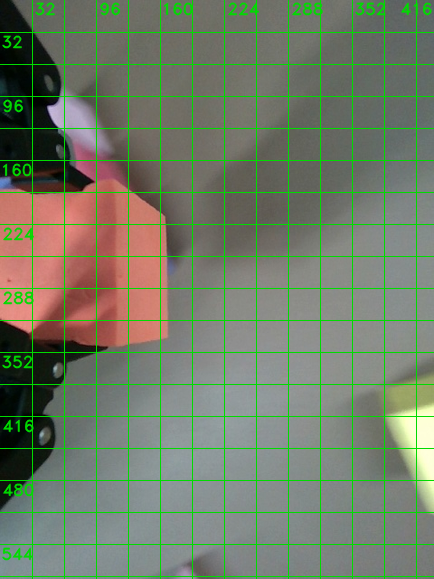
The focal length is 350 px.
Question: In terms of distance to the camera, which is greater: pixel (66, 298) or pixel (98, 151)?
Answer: pixel (98, 151)

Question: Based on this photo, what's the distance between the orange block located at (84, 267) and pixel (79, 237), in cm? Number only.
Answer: 1.1

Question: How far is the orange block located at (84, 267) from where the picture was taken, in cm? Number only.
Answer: 12.9

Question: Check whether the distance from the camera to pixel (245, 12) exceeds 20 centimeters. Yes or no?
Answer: yes

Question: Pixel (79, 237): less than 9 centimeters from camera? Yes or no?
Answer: no

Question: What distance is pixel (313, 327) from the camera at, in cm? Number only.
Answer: 27.8

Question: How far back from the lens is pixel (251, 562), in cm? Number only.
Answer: 29.8

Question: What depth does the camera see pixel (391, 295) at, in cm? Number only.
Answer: 25.8

